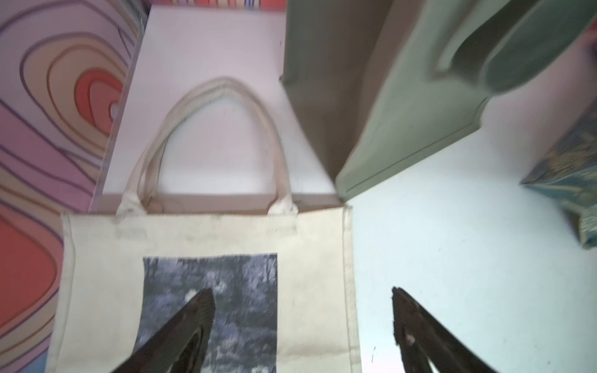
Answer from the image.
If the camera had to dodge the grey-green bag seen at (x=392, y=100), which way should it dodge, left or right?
left
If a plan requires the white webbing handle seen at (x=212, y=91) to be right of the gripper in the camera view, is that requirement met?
no
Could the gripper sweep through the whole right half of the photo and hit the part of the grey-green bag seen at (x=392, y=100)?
yes
